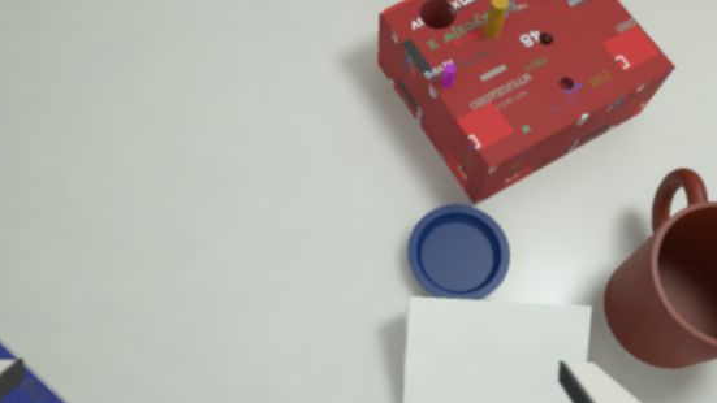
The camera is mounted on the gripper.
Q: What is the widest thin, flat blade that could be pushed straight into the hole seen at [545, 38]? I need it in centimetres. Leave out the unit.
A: 0.9
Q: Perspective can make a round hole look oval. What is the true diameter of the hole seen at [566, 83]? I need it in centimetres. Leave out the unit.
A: 0.8
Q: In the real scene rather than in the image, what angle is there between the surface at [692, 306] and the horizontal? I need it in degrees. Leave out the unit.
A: 0
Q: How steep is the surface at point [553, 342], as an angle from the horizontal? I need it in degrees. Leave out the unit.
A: 28
